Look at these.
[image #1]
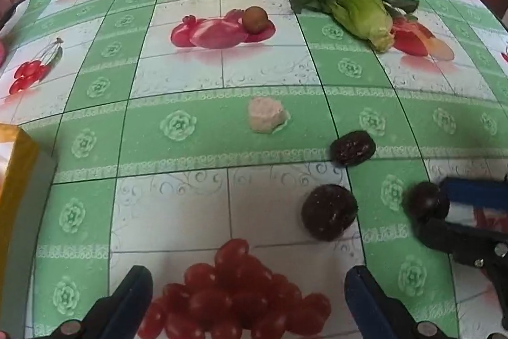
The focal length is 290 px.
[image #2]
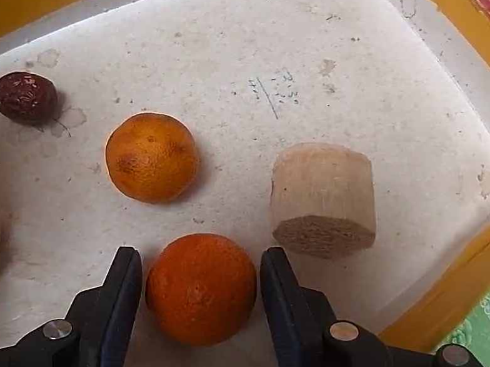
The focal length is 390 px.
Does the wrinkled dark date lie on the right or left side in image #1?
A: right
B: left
A: right
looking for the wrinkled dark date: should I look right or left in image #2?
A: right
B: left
B: left
